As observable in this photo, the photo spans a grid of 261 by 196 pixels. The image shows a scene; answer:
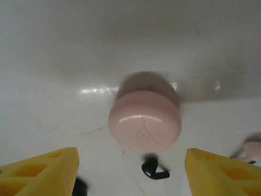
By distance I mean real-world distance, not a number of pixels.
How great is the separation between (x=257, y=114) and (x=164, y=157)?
8.2 cm

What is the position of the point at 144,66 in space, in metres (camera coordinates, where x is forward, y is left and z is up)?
(0.100, -0.010, 0.019)

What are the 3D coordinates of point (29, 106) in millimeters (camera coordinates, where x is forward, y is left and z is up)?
(135, 84, -7)

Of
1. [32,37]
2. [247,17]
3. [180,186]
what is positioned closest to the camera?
[247,17]

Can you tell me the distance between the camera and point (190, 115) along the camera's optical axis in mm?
116

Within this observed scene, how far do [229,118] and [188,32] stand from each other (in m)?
0.070

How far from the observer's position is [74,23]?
9.0 cm

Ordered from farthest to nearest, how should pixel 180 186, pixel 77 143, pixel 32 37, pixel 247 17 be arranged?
pixel 180 186, pixel 77 143, pixel 32 37, pixel 247 17

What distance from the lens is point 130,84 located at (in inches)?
4.28

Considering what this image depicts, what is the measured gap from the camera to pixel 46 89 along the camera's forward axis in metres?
0.122

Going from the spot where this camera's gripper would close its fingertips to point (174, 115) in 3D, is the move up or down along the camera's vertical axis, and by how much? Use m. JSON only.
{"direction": "up", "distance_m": 0.023}

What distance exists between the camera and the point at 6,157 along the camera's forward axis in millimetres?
195

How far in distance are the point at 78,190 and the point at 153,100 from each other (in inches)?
6.44

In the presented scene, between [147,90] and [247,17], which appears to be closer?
[247,17]

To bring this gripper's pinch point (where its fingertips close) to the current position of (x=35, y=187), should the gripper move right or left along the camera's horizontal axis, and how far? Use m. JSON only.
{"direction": "left", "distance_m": 0.034}

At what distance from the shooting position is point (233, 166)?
6.9cm

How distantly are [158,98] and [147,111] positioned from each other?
0.011m

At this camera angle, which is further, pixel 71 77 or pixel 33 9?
pixel 71 77

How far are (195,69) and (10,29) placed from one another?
0.116 metres

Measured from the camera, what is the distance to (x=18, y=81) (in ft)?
0.398

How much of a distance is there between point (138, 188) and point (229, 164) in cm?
14.9

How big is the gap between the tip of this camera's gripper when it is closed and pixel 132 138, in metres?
0.017

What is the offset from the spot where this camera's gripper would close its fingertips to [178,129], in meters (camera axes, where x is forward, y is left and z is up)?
(0.009, -0.030, 0.013)

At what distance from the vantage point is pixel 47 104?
0.131 metres

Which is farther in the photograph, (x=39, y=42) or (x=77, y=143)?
(x=77, y=143)

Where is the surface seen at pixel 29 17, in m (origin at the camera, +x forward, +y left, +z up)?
(0.092, 0.058, 0.046)

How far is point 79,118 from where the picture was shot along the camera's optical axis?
135 millimetres
